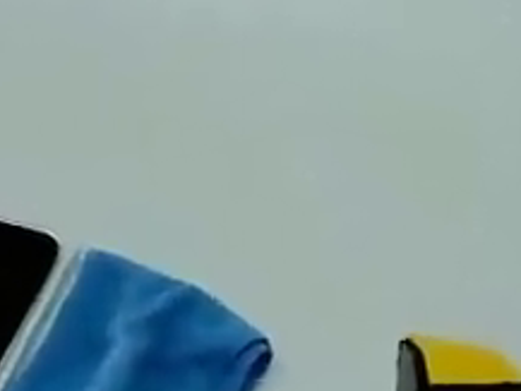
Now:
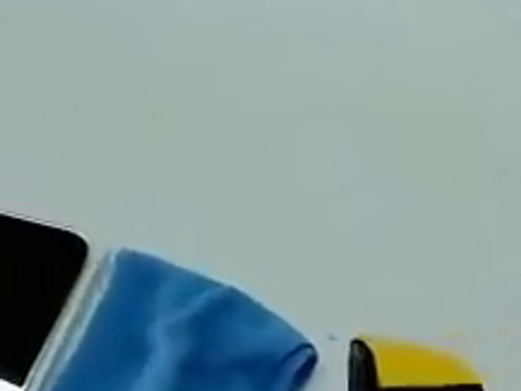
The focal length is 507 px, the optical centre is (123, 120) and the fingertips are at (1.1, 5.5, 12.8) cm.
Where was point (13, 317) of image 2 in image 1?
out of view
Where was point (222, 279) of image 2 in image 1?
[184, 278]
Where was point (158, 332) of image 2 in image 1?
[117, 327]
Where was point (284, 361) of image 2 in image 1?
[238, 356]
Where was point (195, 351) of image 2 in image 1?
[154, 346]
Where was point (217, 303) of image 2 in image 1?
[177, 301]
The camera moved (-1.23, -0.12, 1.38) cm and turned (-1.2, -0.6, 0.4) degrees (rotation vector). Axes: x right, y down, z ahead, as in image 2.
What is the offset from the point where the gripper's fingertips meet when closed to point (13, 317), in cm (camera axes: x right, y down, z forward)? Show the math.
Same point in image 1: out of view, so can't triangulate
Depth by eye ~ 20.9 cm
Right of the camera ~ -4.9 cm
Down from the camera ~ 8.8 cm
From the fingertips = (right, down, depth) - fingertips = (-4.9, 8.8, 20.9) - (1.1, 5.5, 12.8) = (-6.0, 3.3, 8.1) cm
Between the fingers? no
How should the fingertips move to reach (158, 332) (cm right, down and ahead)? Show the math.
Same point in image 1: (117, 327)
Lens distortion: large, but it mostly cancels out here
With the camera's turn undone = (117, 327) rotated by (1.2, 0.6, -0.4) degrees = (124, 315)
Parallax in x = 124 - 158 = -34 px
Pixels from centre = 124 - 123 = 1 px
Depth = (focal length * move right - pixels from centre * move ahead) / parallax = (507 * (-1.23) - 1 * 1.38) / (-34) = (-623.61 - 1.38) / (-34) = -624.99 / (-34) = 18.4 cm
Right of the camera ~ 1.4 cm
Down from the camera ~ 8.2 cm
From the fingertips = (right, down, depth) - fingertips = (1.4, 8.2, 18.4) - (1.1, 5.5, 12.8) = (0.3, 2.7, 5.6) cm
Between the fingers? no
